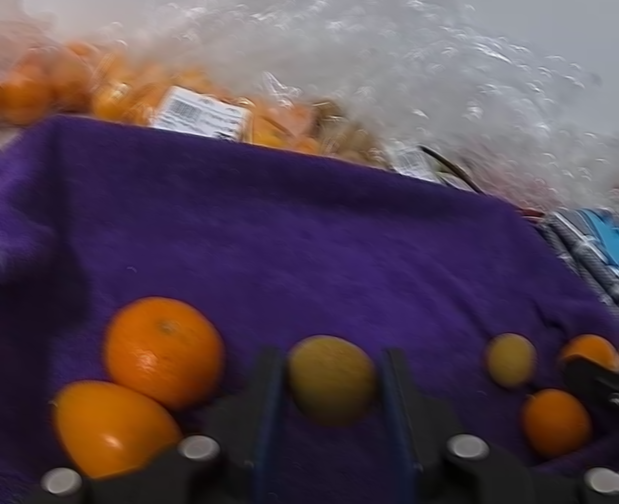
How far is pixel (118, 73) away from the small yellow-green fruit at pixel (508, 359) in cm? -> 30.4 centimetres.
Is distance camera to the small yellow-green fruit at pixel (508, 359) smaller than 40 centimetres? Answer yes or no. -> Yes.
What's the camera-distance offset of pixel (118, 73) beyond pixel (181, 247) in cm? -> 6.6 centimetres.
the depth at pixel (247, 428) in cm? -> 8.6 centimetres.
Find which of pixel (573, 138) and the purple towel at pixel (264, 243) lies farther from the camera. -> Pixel (573, 138).
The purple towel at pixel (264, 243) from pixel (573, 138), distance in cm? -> 45.8 centimetres.
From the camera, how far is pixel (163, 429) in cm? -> 12.0 centimetres.
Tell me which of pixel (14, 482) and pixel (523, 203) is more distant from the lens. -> Pixel (523, 203).
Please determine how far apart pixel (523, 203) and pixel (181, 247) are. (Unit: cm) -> 30.2 centimetres.
